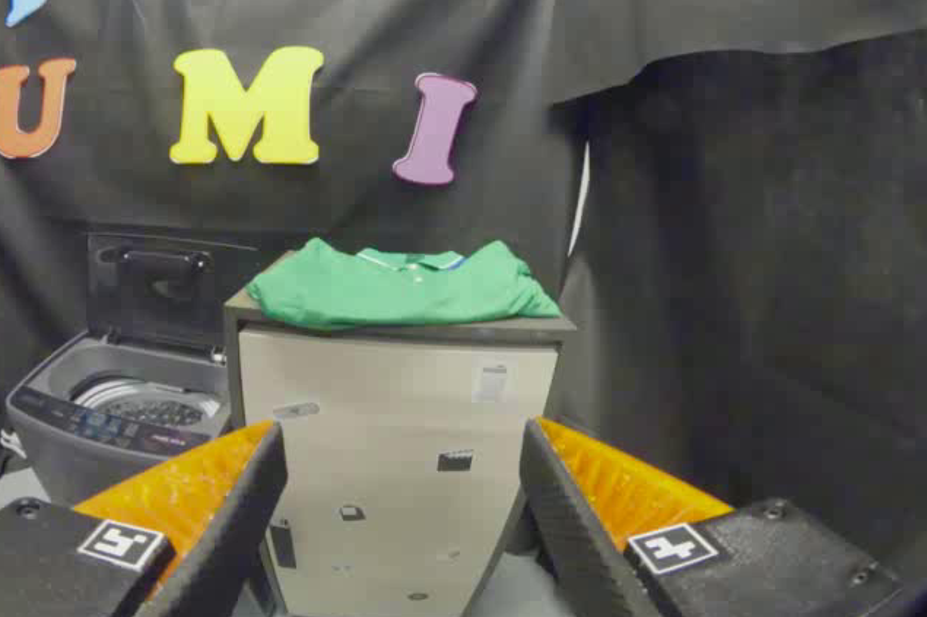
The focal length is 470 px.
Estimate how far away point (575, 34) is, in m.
0.91
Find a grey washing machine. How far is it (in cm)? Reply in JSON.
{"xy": [110, 422], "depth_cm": 52.1}
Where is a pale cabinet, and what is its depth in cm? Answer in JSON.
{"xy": [394, 474], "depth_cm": 51.7}
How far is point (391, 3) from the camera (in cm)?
96.9
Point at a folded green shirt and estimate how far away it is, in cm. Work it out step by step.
Location: (408, 286)
Endpoints: (247, 285), (540, 285)
Size in pixels = 540 - 247 = 293 px
Real size ≈ 33.1 cm
Depth = focal length × real size / size in pixels = 470 × 33.1 / 293 = 53.1 cm
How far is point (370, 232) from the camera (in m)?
1.08
